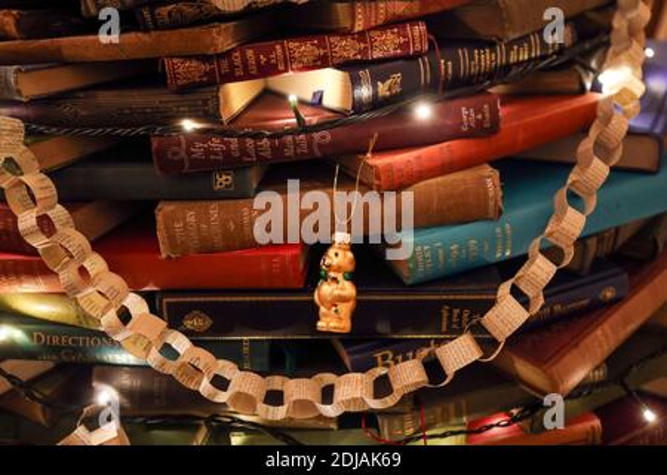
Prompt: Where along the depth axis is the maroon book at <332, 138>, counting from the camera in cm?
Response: 64.1 cm.

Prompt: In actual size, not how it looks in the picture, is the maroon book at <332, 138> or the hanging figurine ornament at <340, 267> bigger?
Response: The maroon book.

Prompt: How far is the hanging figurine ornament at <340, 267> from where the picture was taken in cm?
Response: 63.7 cm.

